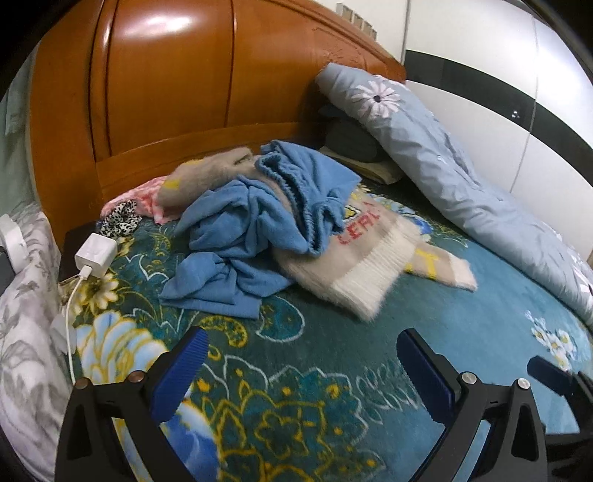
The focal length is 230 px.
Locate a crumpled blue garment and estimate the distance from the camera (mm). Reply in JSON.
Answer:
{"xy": [240, 236], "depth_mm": 237}

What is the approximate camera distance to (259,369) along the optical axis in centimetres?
18.4

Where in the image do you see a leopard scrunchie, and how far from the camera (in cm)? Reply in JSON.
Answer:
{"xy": [119, 218], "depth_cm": 26.1}

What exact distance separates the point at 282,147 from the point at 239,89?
242 millimetres

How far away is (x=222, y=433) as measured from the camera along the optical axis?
13.0 centimetres

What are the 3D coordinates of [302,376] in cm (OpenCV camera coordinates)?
(0.2, 10.2, 18.4)

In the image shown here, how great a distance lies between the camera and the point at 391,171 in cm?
56.1

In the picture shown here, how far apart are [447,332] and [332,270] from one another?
172 millimetres

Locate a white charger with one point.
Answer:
[94,256]

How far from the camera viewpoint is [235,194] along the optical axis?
0.732 ft

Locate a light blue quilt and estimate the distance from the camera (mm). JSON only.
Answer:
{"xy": [464, 174], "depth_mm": 587}

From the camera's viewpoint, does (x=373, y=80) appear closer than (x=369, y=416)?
No

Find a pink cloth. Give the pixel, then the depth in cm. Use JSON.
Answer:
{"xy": [148, 196], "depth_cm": 31.0}

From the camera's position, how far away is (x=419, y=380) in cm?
7.8

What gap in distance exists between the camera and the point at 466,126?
1053 millimetres

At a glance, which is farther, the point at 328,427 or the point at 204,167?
the point at 204,167

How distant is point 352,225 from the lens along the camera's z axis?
1.036ft

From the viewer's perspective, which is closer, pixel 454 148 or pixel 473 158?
pixel 454 148

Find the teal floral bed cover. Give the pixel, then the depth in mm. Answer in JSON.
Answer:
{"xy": [334, 370], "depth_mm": 192}

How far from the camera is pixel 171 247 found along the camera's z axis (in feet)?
0.91

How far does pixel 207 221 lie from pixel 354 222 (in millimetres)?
199

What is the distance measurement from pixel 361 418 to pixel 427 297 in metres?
0.20

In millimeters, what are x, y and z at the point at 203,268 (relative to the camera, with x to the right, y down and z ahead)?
(-94, 7, 207)
